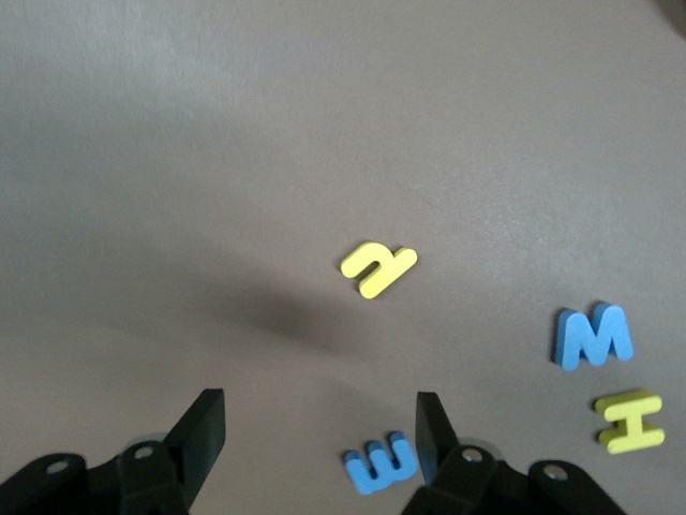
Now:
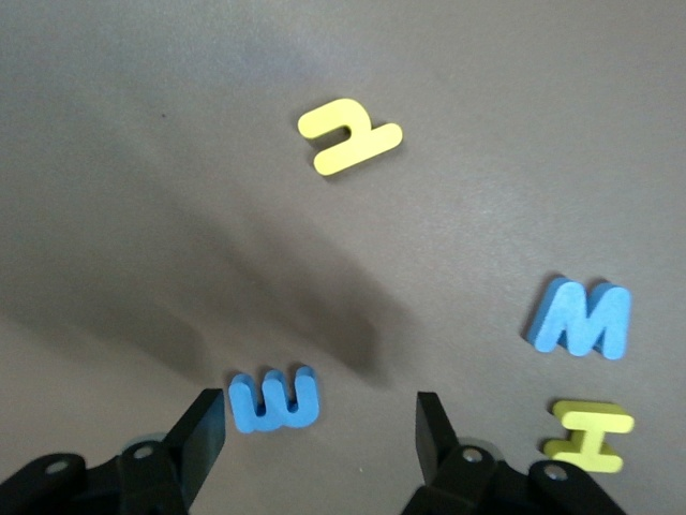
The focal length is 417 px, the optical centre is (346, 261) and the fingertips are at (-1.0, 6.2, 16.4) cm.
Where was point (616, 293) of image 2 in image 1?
[611, 312]
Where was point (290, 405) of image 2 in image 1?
[393, 464]
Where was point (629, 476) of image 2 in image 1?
[675, 443]
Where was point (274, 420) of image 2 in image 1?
[386, 478]
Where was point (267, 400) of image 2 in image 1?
[376, 465]
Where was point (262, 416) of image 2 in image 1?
[376, 478]
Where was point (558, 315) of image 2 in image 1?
[573, 340]
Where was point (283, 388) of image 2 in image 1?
[385, 453]
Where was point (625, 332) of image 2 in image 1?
[628, 337]
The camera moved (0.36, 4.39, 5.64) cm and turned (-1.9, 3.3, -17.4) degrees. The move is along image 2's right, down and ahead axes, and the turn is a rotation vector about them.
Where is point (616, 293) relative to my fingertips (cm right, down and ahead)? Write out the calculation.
Match in image 1: (611, 312)
Lens distortion: small
Corrected for the turn = (611, 312) rotated by (1.9, -3.3, 17.4) degrees = (553, 367)
Parallax in y = 367 − 293 = 74 px
Pixels from centre = 367 − 261 = 106 px
Depth = (focal length × move down − pixels from centre × move ahead) ÷ parallax = (417 × 4.39 − 106 × 5.64) ÷ 74 = (1830.63 − 597.84) ÷ 74 = 1232.79 ÷ 74 = 16.7 cm
Right of the camera ≈ 11.0 cm
Down from the camera ≈ 1.3 cm
Offset = (right, down, depth) − fingertips = (11.0, 1.3, 16.7) − (-1.0, 6.2, 16.4) = (12.0, -4.9, 0.3) cm
If I closed now, would that point be between the fingertips? no
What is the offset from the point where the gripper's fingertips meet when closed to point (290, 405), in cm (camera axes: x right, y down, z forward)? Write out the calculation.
Match in image 1: (393, 464)
Lens distortion: small
Corrected for the turn = (393, 464) rotated by (1.9, -3.3, 17.4) degrees = (309, 448)
Parallax in y = 448 − 405 = 43 px
Pixels from centre = 448 − 261 = 187 px
Depth = (focal length × move down − pixels from centre × move ahead) ÷ parallax = (417 × 4.39 − 187 × 5.64) ÷ 43 = (1830.63 − 1054.68) ÷ 43 = 775.95 ÷ 43 = 18.0 cm
Right of the camera = (x − centre x) × depth ÷ focal length = (290 − 346) × 18.0 ÷ 417 = -2.4 cm
Down from the camera = (y − centre y) × depth ÷ focal length = (405 − 261) × 18.0 ÷ 417 = 6.2 cm
Offset = (right, down, depth) − fingertips = (-2.4, 6.2, 18.0) − (-1.0, 6.2, 16.4) = (-1.4, 0.0, 1.6) cm
If I closed now, would that point be between the fingertips? no
